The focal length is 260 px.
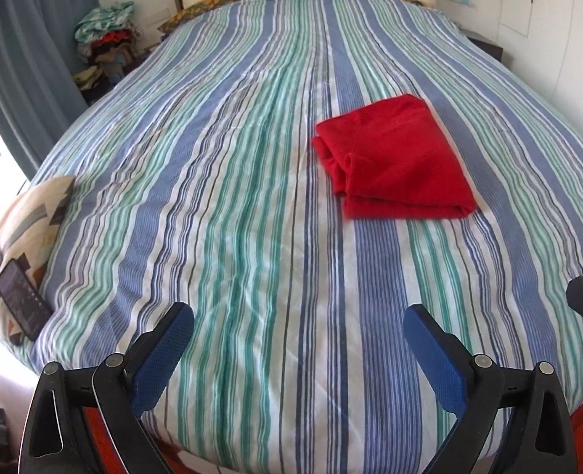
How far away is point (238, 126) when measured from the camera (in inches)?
18.18

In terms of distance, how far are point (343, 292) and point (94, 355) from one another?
310 mm

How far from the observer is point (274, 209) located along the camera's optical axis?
0.334 metres

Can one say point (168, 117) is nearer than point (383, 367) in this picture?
No

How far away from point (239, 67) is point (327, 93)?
40.4 cm

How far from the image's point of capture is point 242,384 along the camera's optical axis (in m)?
0.214

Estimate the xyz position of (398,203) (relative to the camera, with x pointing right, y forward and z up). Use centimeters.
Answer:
(13.3, 30.1, 4.1)

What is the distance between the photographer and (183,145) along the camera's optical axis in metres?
0.456

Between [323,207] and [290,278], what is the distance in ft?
0.340

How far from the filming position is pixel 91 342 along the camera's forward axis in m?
0.233

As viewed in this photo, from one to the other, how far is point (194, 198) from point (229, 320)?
0.642ft

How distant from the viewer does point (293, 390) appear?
0.680ft

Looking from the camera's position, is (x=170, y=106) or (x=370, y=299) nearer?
(x=370, y=299)

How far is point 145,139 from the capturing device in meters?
0.508

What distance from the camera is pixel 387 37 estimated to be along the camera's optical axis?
0.803 metres

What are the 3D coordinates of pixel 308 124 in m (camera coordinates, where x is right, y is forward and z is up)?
(0.029, 0.433, 0.202)

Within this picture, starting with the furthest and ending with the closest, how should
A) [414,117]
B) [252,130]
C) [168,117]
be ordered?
1. [168,117]
2. [252,130]
3. [414,117]
